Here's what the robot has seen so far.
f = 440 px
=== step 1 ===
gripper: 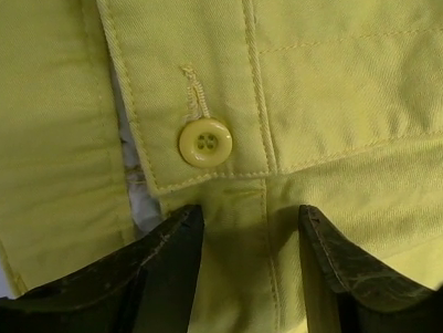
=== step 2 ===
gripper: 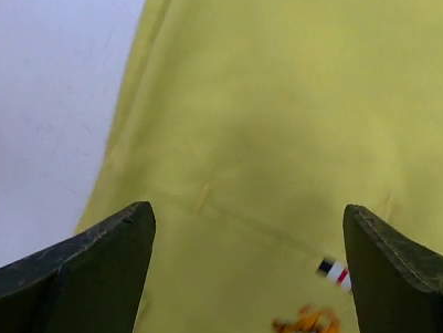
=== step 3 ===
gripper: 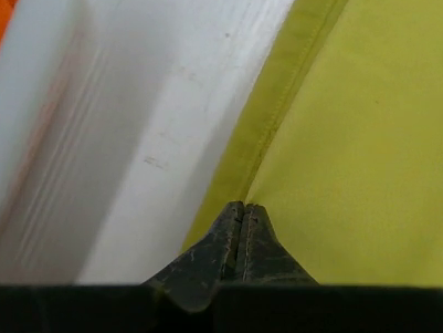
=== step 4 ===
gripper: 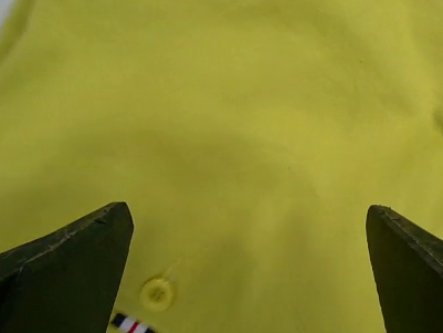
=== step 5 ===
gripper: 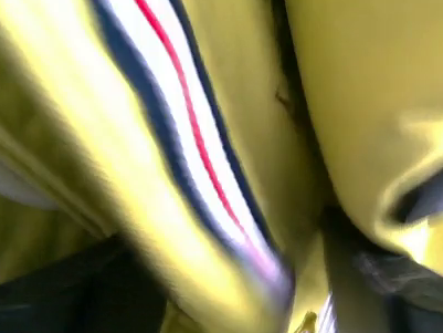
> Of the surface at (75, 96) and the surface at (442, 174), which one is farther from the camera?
The surface at (442, 174).
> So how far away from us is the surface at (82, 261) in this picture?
9.7 centimetres.
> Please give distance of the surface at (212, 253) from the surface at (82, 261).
2.9 centimetres.
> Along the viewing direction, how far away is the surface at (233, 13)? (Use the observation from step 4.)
20.1 centimetres.
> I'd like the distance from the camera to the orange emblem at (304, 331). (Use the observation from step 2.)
20.7 centimetres.
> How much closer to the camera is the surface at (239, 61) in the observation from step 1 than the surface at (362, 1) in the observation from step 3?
5.6 centimetres.
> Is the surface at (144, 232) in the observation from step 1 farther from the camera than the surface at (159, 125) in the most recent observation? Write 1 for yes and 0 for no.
1
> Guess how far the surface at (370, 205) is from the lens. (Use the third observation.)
17.9 centimetres.
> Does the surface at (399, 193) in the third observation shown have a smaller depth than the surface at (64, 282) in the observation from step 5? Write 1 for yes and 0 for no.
0
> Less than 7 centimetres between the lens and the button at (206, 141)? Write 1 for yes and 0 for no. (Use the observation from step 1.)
0
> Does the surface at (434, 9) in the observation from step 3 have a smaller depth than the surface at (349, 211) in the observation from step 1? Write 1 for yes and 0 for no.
0
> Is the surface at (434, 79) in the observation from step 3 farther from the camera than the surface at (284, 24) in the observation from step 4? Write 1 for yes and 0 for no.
0
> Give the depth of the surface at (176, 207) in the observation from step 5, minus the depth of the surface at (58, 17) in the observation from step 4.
-11.3 centimetres.
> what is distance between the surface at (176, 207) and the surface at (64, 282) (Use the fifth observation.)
2.5 centimetres.
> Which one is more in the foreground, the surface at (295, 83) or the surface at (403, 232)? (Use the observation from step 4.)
The surface at (403, 232).
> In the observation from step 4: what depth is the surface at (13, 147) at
20.3 centimetres.
